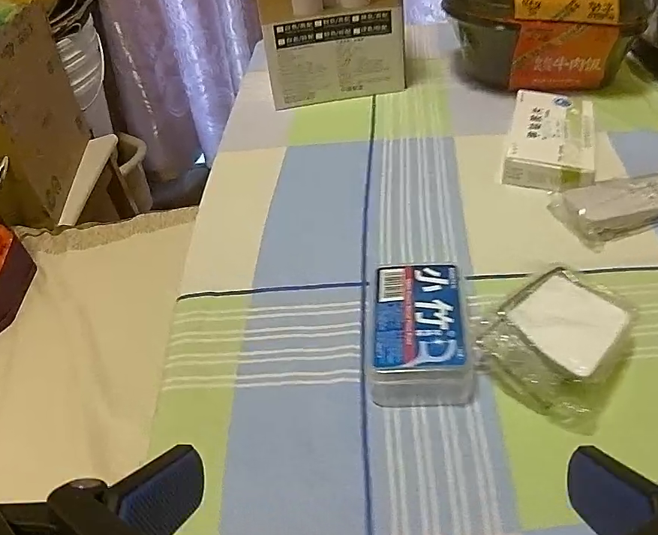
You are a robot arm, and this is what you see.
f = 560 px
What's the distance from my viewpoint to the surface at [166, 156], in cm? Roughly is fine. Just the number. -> 172
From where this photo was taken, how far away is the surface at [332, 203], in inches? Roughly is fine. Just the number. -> 17
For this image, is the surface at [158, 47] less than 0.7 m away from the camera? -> No
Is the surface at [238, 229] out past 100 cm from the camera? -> No
